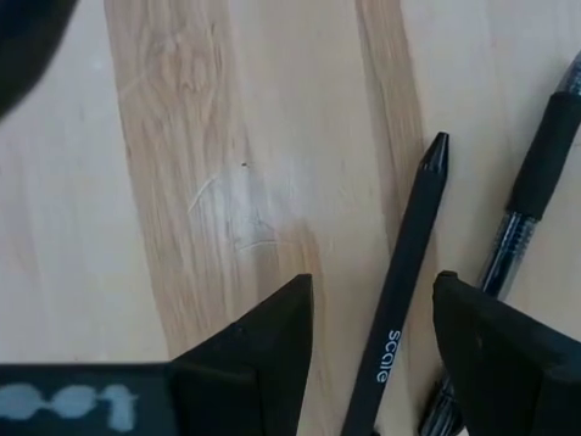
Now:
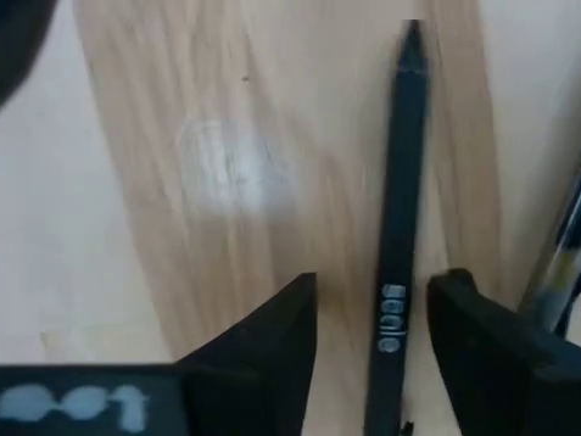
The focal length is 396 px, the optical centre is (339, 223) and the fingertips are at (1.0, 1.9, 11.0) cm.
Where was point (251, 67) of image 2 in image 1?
[249, 156]
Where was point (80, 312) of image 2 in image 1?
[103, 339]
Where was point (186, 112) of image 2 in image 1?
[198, 188]
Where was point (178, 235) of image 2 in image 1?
[186, 281]
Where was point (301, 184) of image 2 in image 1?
[283, 246]
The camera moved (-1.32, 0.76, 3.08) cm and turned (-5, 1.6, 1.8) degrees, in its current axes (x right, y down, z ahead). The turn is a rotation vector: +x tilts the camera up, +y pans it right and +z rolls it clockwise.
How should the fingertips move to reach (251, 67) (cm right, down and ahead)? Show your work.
Same point in image 1: (249, 156)
Lens distortion: small
Without the rotation = (249, 156) rotated by (5, -1.6, -1.8) degrees = (233, 122)
Parallax in y = 122 − 67 = 55 px
Pixels from centre = 122 − 223 = -101 px
Depth = (focal length × move down − pixels from centre × move ahead) / parallax = (396 × 0.76 − (-101) × 3.08) / 55 = (300.96 − (-311.08)) / 55 = 612.04 / 55 = 11.1 cm
Right of the camera = (x − centre x) × depth / focal length = (251 − 339) × 11.1 / 396 = -2.5 cm
Down from the camera = (y − centre y) × depth / focal length = (67 − 223) × 11.1 / 396 = -4.4 cm
Offset = (right, down, depth) − fingertips = (-2.5, -4.4, 11.1) − (1.0, 1.9, 11.0) = (-3.5, -6.3, 0.1) cm
Between the fingers? no
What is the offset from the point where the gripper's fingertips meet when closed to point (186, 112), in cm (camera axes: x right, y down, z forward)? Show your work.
Same point in image 1: (198, 188)
Lens distortion: small
Without the rotation = (198, 188) rotated by (5, -1.6, -1.8) degrees = (182, 157)
Parallax in y = 157 − 112 = 45 px
Pixels from centre = 157 − 223 = -66 px
Depth = (focal length × move down − pixels from centre × move ahead) / parallax = (396 × 0.76 − (-66) × 3.08) / 45 = (300.96 − (-203.28)) / 45 = 504.24 / 45 = 11.2 cm
Right of the camera = (x − centre x) × depth / focal length = (186 − 339) × 11.2 / 396 = -4.3 cm
Down from the camera = (y − centre y) × depth / focal length = (112 − 223) × 11.2 / 396 = -3.1 cm
Offset = (right, down, depth) − fingertips = (-4.3, -3.1, 11.2) − (1.0, 1.9, 11.0) = (-5.3, -5.0, 0.2) cm
Between the fingers? no
